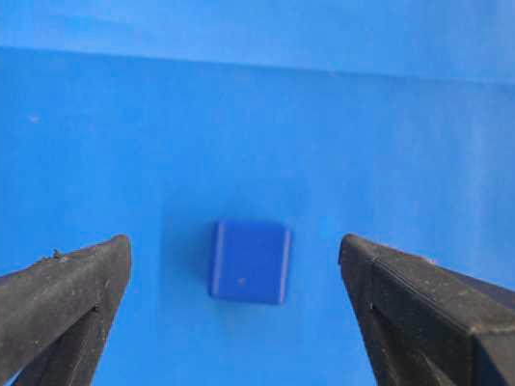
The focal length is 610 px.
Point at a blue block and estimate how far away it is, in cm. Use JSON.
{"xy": [251, 261], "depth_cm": 30.9}
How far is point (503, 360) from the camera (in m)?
0.09
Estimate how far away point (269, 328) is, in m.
0.35
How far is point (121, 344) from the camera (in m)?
0.34
